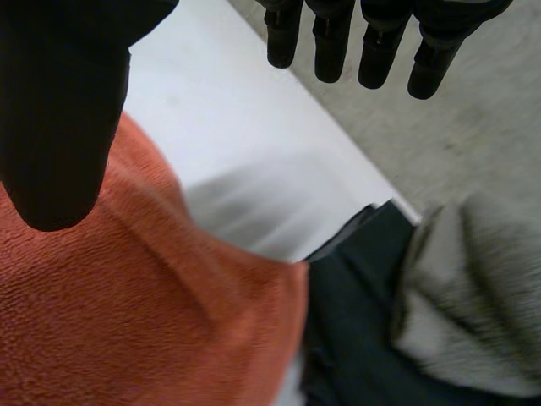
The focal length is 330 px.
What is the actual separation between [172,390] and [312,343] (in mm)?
77

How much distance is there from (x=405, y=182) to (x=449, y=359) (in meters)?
0.44

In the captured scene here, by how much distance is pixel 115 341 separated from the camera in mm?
154

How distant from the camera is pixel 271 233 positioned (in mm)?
274

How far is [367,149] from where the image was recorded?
57.8 centimetres

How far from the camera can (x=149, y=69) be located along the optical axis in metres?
0.30

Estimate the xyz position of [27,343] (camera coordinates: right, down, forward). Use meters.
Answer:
(-0.099, 0.059, 0.136)

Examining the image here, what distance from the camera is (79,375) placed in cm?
13.9

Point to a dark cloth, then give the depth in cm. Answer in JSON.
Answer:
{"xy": [355, 320], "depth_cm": 18.5}

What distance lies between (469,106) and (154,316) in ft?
1.70

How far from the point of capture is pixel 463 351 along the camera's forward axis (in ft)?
0.55

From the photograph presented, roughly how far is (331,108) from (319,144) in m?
0.15

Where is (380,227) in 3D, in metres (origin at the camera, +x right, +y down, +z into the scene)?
(0.092, 0.023, 0.271)

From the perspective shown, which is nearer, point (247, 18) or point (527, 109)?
point (527, 109)

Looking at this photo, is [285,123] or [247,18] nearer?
[285,123]

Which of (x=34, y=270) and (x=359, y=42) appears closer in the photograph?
(x=34, y=270)

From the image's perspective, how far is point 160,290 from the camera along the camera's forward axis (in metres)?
0.18

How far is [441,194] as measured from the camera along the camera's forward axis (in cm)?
54.0
